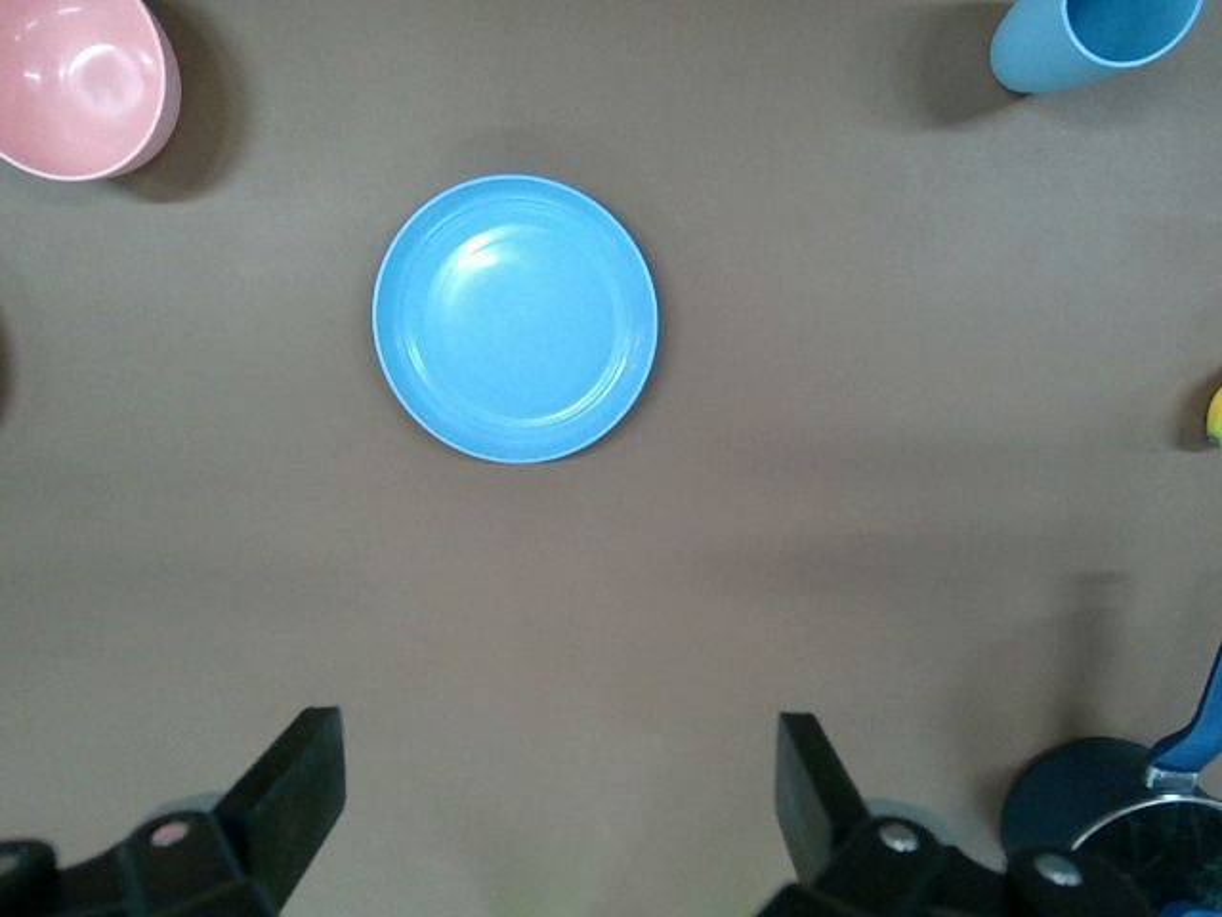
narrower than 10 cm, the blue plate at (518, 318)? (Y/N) N
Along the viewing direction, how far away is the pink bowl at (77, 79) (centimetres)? 49.0 cm
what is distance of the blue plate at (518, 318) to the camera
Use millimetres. 530 mm
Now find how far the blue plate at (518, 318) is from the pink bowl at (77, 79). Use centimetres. 33.1 cm
